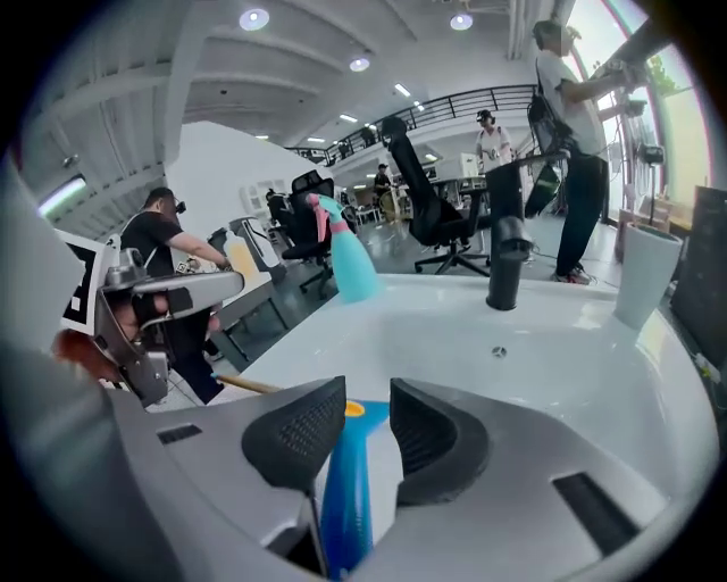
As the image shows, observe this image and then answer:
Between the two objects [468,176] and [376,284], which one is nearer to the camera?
[376,284]

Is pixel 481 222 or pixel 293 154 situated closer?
pixel 481 222

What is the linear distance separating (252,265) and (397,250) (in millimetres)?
1924

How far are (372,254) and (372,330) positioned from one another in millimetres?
2357

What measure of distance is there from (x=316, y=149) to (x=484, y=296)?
333.91 inches

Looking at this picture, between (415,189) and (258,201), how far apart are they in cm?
349.5

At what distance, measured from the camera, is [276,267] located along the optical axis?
8.282 feet

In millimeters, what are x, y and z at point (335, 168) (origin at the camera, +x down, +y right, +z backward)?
(-4988, -1269, -5904)

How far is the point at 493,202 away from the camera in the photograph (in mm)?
169

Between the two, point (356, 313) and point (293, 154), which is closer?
point (356, 313)

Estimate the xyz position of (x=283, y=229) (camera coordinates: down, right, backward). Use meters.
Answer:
(-0.634, -0.817, -1.517)

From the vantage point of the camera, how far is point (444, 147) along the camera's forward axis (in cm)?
445.5

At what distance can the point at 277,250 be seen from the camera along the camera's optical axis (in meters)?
3.027

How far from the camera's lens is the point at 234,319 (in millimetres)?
679

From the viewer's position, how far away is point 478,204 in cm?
80.0

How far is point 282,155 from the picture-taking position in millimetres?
3218

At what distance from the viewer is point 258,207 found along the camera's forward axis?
297.5cm
